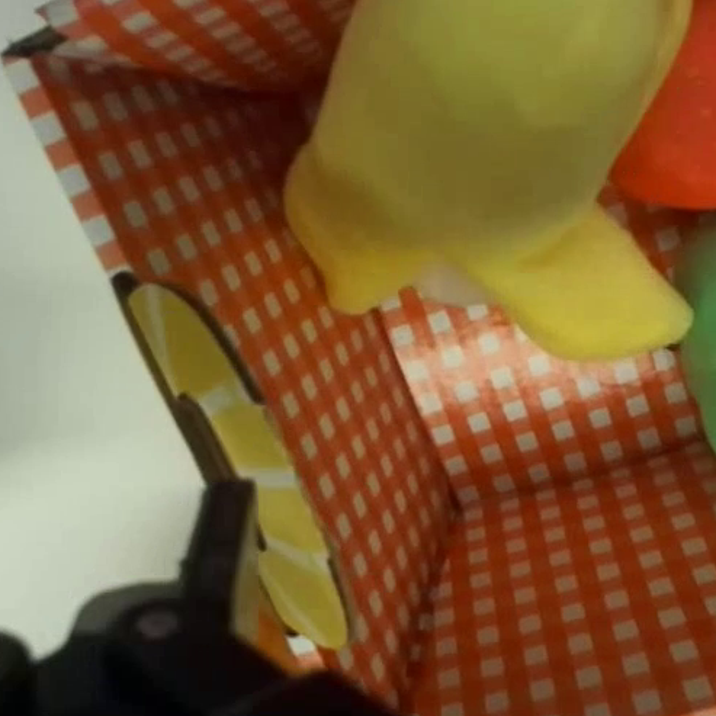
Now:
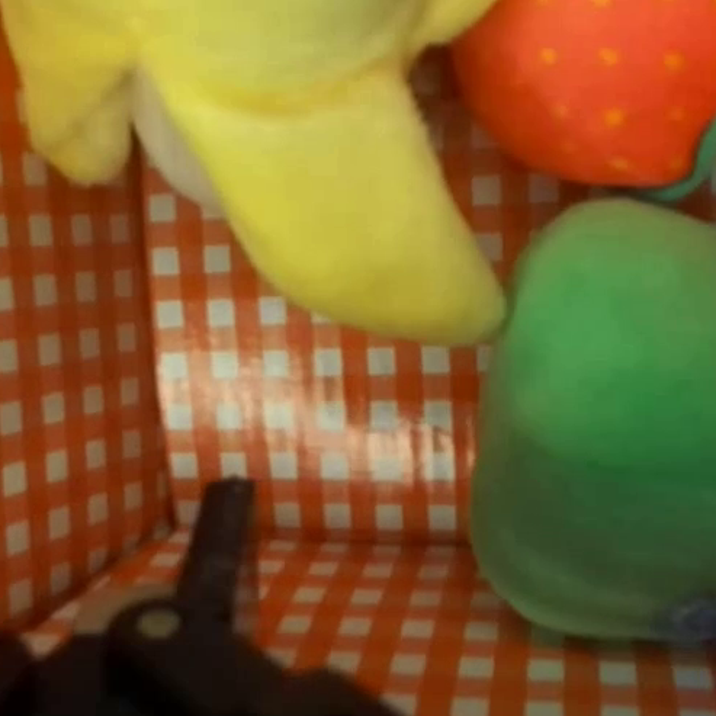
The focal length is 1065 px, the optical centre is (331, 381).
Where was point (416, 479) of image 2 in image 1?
[624, 421]
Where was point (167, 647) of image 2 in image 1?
on the gripper
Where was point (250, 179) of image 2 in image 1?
[536, 304]
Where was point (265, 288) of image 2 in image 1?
[480, 330]
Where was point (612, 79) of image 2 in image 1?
out of view
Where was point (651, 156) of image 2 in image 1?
out of view
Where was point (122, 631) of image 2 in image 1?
on the gripper
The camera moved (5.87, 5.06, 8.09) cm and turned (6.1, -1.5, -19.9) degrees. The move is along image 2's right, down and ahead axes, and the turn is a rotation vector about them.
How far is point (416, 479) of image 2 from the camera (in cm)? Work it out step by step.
In image 1: (624, 421)
Lens distortion: small
With the camera's turn undone = (624, 421) rotated by (-6.1, 1.5, 19.9) degrees = (607, 639)
Shift in x = 607 - 416 = 191 px
Pixels from centre = 607 - 331 = 276 px
Depth = (focal length × move right - pixels from centre × move ahead) / shift = (1065 × 5.87 - 276 × 8.09) / 191 = (6251.55 - 2232.84) / 191 = 4018.71 / 191 = 21.0 cm
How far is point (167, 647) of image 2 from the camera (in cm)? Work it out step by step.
In image 1: it moves with the camera, so can't triangulate
Depth by eye ≈ 11.2 cm
